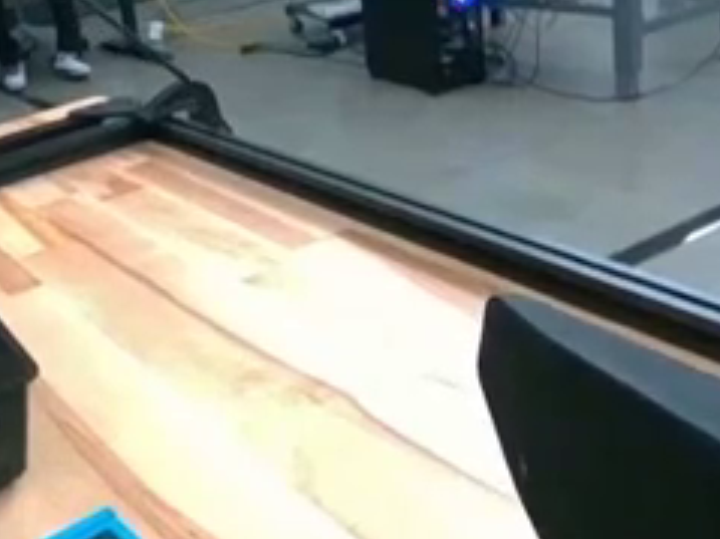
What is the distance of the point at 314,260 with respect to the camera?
0.585 m

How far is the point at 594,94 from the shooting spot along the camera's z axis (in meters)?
3.504

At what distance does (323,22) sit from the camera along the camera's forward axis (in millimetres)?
4445

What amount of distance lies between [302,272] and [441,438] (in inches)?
6.80

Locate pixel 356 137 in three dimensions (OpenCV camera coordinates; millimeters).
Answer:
(-21, -447, 3355)

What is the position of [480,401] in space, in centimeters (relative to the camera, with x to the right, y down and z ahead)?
(4.8, 5.6, 44.6)

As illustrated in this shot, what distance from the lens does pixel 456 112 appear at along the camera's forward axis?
348.8 cm

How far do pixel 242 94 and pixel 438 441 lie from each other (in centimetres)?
365.2

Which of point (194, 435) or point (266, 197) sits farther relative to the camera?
point (266, 197)

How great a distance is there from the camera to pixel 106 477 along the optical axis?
40.9 cm

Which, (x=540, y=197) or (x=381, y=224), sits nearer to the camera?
(x=381, y=224)

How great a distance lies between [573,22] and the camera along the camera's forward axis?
4318 millimetres

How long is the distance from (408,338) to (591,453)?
1.319 feet

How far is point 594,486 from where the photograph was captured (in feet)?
0.311

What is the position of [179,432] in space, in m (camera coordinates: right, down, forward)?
(-0.081, 0.072, 0.436)

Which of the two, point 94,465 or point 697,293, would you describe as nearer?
point 94,465

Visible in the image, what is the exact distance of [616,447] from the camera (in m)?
0.091

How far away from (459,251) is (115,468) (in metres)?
0.243

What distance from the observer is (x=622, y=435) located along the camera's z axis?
0.090 metres

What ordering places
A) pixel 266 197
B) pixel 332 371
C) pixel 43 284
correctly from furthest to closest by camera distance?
pixel 266 197 > pixel 43 284 > pixel 332 371

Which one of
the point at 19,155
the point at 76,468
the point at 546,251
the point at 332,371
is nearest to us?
the point at 76,468

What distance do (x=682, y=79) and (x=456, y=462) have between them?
341.4 cm

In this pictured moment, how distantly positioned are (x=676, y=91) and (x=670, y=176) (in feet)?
2.387
